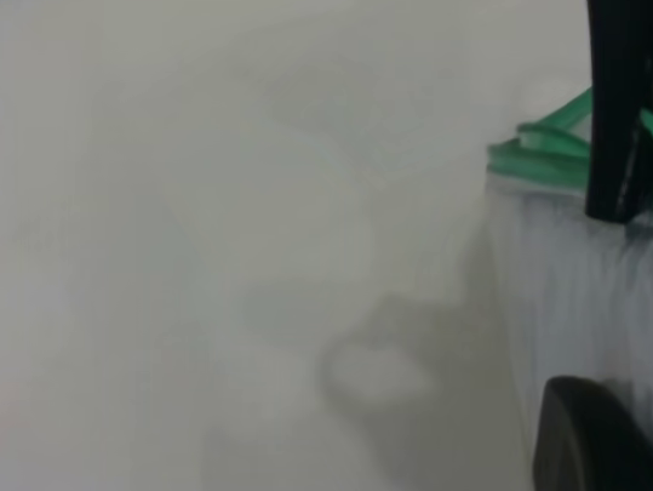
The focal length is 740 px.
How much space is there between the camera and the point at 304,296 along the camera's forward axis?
1.157ft

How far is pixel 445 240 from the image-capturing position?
14.12 inches

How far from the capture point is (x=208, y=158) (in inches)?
16.75

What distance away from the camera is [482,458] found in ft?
0.947

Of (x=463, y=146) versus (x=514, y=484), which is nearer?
(x=514, y=484)

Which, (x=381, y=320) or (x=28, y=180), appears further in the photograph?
(x=28, y=180)

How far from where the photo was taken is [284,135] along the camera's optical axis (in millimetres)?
427

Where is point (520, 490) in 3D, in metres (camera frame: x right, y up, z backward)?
(0.073, -0.092, -0.279)

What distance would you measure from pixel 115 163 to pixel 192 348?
145 mm

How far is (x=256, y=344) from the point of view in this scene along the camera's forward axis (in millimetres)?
340

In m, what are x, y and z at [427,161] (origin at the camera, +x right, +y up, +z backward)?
(0.053, 0.044, -0.394)

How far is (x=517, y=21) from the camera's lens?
0.453 m

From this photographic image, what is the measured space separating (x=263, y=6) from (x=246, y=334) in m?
0.261

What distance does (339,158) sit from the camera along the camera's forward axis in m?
0.407

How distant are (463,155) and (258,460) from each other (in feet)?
0.623

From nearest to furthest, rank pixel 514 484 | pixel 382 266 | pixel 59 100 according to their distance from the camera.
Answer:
pixel 514 484 < pixel 382 266 < pixel 59 100

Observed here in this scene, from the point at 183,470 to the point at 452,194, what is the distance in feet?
0.607
